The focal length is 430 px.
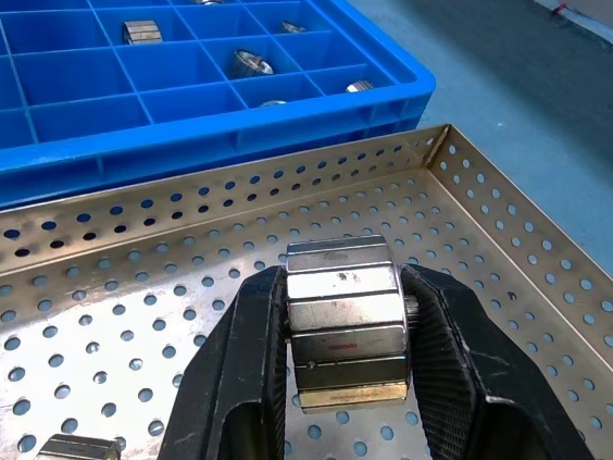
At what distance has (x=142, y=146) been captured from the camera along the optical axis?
0.198 m

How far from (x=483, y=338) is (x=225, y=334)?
0.138 ft

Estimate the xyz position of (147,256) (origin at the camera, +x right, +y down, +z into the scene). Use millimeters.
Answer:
(-83, 14, 224)

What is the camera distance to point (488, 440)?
6.2cm

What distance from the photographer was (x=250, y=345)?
6.9cm

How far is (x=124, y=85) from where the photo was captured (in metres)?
0.270

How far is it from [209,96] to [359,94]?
0.093 metres

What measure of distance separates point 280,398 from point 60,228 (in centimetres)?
17.2

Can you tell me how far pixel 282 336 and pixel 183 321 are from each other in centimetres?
14.1

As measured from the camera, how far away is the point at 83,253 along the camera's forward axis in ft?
0.713

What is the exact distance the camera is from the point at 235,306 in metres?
0.080

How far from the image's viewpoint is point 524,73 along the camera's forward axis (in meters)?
0.467

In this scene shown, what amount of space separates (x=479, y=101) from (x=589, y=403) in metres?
0.279

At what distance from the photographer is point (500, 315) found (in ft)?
0.821

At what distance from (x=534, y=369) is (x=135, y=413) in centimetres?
16.2

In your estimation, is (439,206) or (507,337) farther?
(439,206)

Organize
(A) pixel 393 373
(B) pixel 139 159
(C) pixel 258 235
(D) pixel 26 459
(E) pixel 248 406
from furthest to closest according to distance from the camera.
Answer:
(C) pixel 258 235, (B) pixel 139 159, (D) pixel 26 459, (A) pixel 393 373, (E) pixel 248 406

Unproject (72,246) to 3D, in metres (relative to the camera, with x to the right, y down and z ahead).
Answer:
(-0.116, 0.008, 0.211)

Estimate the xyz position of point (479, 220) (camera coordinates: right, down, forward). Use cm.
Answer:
(11.7, -0.6, 29.4)

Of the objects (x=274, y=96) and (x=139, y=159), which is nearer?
(x=139, y=159)

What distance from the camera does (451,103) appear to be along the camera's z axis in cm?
39.6

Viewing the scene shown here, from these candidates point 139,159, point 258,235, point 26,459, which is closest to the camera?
point 26,459

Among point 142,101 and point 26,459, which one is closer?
point 26,459
